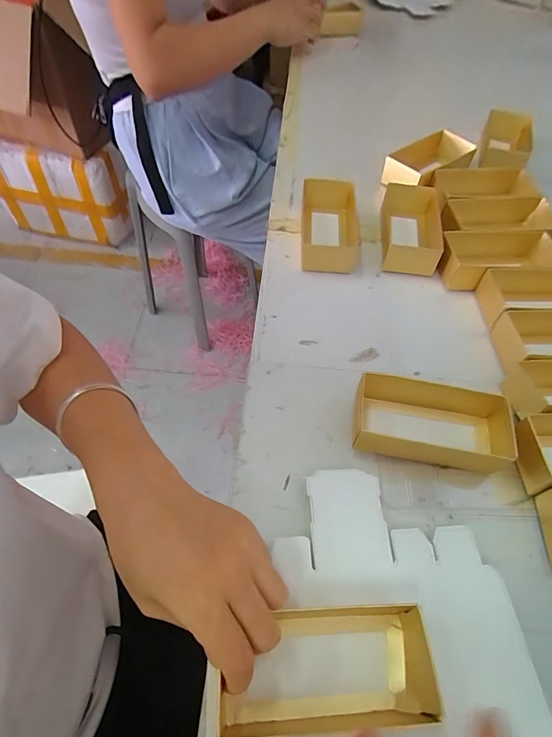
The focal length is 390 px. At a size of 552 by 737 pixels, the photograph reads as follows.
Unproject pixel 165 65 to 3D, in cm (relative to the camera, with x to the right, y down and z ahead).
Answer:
(-16.6, -44.0, 70.1)

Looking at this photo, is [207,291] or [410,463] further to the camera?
[207,291]

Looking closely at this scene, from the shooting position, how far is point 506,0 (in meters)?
1.036

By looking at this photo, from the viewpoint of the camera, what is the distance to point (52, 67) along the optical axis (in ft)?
4.238

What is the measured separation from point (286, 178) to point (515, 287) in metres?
0.319

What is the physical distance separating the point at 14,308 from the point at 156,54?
599mm

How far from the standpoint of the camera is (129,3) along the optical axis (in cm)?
68.2

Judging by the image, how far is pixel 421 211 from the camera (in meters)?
0.499

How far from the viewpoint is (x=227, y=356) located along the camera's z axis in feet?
4.255

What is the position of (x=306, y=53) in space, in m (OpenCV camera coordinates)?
(0.058, -0.542, 0.825)

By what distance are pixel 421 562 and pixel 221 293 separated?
1325 mm

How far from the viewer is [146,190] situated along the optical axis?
98.8 cm

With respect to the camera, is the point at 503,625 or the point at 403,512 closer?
the point at 503,625

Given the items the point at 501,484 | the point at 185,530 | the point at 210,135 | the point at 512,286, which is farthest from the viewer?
the point at 210,135

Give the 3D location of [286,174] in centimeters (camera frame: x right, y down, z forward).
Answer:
(1.5, -24.3, 57.6)

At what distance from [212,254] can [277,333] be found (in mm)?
1257

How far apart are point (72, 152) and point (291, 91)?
101.8 centimetres

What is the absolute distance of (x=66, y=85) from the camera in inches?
51.38

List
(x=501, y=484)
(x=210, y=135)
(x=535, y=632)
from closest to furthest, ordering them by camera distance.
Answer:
(x=535, y=632), (x=501, y=484), (x=210, y=135)

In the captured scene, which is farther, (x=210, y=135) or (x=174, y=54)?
(x=210, y=135)

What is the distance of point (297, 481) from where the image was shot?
0.938ft

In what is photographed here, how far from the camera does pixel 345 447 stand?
12.09 inches

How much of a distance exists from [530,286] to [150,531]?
43.3 centimetres
